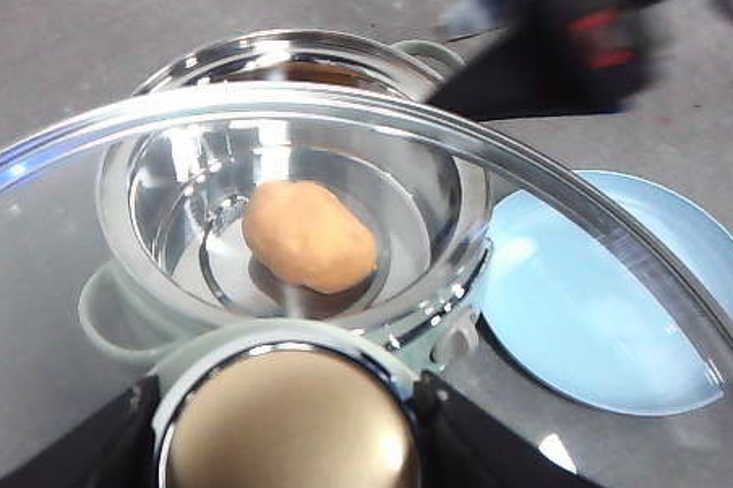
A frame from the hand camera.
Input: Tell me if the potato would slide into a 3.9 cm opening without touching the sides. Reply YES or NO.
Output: NO
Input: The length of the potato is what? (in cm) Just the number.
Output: 8.9
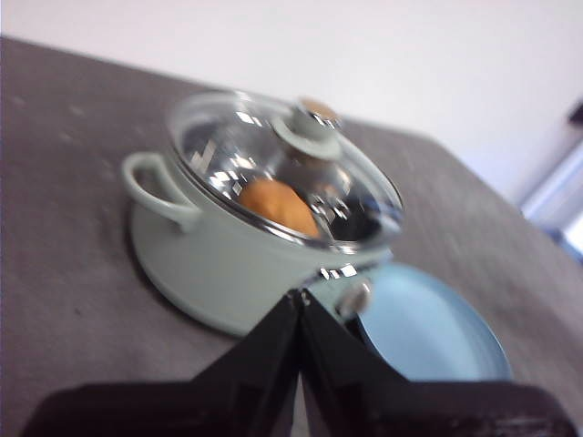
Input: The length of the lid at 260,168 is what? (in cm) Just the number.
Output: 23.3
